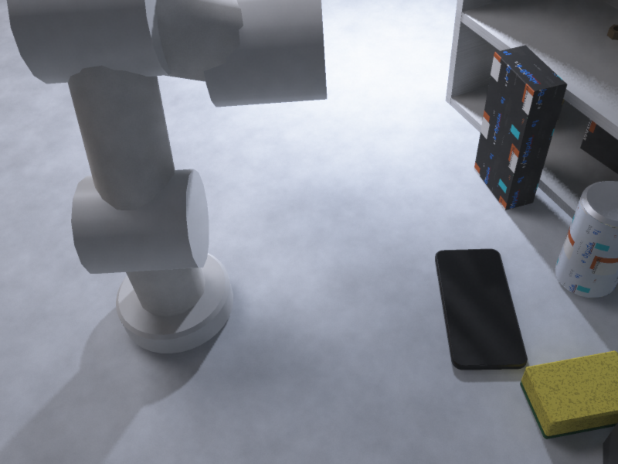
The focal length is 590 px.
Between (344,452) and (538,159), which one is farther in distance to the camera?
(538,159)

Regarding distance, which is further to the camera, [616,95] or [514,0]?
[514,0]

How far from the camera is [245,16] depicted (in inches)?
20.00

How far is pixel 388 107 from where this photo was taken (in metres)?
0.924

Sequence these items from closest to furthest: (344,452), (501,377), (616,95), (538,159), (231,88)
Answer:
(231,88) < (344,452) < (501,377) < (616,95) < (538,159)

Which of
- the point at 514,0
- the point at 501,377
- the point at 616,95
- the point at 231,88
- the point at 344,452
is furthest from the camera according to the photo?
the point at 514,0

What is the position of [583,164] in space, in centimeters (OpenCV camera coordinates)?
(36.4, -9.0, 78.7)

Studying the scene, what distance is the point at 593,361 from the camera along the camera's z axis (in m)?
0.572

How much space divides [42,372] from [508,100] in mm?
603

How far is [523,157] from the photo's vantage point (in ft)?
2.283

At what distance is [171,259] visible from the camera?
55.4 cm

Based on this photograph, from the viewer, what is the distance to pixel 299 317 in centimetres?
67.0

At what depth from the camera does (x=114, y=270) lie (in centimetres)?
56.9

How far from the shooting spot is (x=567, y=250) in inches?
25.28

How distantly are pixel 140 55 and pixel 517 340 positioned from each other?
0.459m

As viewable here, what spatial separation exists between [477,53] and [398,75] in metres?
0.150

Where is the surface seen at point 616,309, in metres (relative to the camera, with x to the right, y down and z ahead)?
(0.336, 0.085, 0.648)

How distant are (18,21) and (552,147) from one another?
66.5 centimetres

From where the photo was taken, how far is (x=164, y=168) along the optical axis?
0.543m

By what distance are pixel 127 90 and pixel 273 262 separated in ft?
0.986

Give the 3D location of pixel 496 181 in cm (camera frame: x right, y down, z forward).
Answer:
(24.0, -6.5, 76.1)

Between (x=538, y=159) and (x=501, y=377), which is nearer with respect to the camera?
(x=501, y=377)

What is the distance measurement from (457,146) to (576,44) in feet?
0.652
